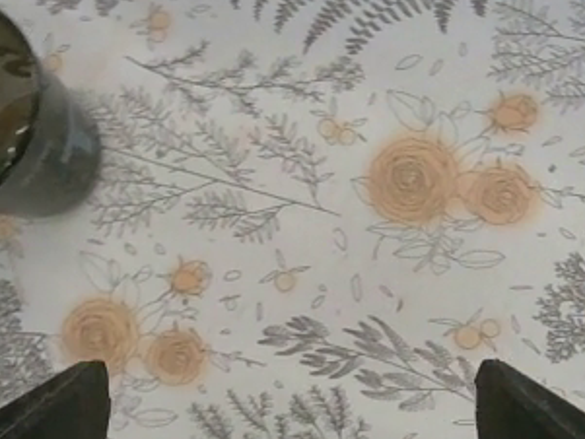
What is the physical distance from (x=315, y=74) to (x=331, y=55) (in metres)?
0.012

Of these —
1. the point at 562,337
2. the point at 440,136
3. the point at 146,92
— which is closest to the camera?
the point at 562,337

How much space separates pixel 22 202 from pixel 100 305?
0.072 metres

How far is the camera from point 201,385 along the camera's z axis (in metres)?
0.364

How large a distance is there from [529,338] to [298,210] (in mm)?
123

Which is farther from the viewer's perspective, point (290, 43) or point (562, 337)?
point (290, 43)

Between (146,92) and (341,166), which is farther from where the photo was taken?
(146,92)

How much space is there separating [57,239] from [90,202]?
25 mm

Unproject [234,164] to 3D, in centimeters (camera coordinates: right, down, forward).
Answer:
(-2.9, -2.7, 38.0)

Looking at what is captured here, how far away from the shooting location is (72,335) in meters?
0.380

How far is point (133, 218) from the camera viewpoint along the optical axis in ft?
1.261

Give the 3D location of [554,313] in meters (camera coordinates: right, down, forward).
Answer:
(0.118, 0.043, 0.341)

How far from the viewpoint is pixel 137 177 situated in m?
0.387

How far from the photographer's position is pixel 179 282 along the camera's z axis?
1.229ft

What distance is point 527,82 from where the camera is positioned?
361 mm

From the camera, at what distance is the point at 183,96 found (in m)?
0.390

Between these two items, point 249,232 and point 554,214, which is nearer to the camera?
point 554,214

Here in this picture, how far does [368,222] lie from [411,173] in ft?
0.100

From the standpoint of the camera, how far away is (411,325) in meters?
0.352

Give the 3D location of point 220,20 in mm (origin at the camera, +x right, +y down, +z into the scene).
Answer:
(-36, -99, 393)

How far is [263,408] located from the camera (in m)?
0.357

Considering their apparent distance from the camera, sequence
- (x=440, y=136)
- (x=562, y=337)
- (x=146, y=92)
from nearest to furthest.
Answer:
(x=562, y=337) → (x=440, y=136) → (x=146, y=92)

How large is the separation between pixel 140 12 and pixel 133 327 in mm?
161
